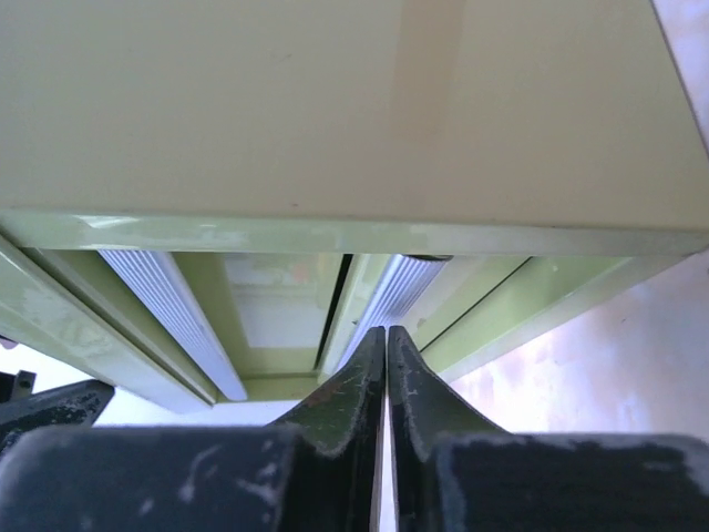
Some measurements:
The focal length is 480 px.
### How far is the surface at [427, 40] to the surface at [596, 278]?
~8.1 centimeters

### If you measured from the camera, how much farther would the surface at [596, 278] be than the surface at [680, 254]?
~2.1 centimeters

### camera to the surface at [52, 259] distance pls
~10.8 centimeters

